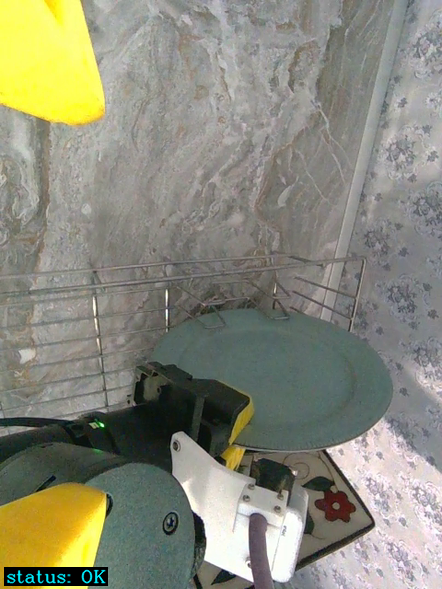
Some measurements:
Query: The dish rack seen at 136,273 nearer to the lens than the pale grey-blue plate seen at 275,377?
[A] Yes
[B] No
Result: B
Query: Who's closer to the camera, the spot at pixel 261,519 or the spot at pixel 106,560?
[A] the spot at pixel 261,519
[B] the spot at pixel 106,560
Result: B
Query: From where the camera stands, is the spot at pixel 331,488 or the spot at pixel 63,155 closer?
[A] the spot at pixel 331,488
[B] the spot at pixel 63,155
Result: B
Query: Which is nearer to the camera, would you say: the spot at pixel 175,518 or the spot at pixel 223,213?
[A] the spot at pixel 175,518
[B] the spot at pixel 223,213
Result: A
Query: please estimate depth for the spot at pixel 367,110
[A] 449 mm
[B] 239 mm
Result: A
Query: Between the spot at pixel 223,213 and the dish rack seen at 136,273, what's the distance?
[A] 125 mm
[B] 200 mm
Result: A
